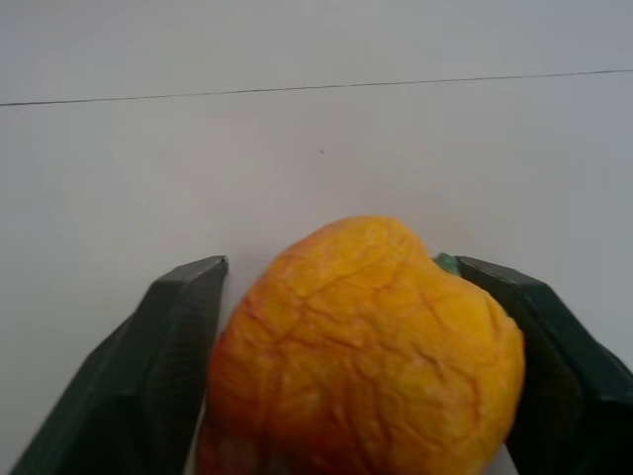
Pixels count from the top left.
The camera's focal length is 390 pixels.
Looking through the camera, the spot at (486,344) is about 61 millimetres away.
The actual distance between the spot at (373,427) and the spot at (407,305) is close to 19 millimetres.
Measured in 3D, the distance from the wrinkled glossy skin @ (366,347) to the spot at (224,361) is 24 millimetres.
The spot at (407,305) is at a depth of 63 millimetres.
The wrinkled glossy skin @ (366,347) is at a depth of 59 millimetres.
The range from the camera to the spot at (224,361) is 64 millimetres.
